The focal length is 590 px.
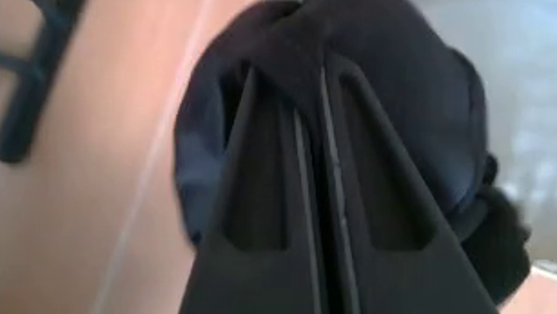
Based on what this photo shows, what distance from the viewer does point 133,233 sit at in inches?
28.55

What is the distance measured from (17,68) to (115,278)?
0.998 ft

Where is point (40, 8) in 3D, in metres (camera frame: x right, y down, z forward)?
(-0.299, -0.187, 0.718)

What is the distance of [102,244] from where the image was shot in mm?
726

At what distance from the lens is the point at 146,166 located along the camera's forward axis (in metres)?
0.737

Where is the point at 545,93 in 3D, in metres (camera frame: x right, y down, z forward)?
(0.311, -0.074, 0.686)

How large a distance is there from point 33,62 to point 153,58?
0.153 meters

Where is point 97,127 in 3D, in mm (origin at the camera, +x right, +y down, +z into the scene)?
(-232, -37, 749)

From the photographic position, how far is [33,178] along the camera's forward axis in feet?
2.444

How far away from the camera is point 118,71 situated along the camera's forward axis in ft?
2.491

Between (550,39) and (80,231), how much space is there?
61.1 cm

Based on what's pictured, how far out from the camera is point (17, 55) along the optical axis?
2.525ft

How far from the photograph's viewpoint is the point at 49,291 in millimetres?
722

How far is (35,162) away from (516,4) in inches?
24.69

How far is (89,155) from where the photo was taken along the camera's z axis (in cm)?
74.4

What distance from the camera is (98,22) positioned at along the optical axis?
30.43 inches
